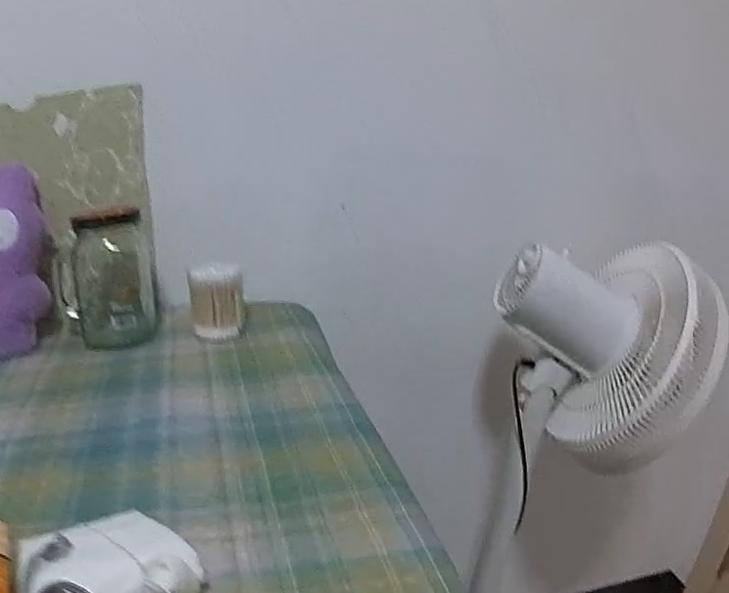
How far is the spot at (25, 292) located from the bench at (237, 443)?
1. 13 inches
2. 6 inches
1.
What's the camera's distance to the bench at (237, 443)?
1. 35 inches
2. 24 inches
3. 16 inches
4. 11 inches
3.
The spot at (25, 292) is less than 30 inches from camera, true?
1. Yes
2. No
1.
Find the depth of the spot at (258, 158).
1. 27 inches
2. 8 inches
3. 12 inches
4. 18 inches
1.
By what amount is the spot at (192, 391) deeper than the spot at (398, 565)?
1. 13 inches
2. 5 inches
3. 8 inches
3.
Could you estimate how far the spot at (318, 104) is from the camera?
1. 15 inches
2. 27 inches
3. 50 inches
2.
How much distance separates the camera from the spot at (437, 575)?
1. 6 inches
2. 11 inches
2.
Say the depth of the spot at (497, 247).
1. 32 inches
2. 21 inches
1.
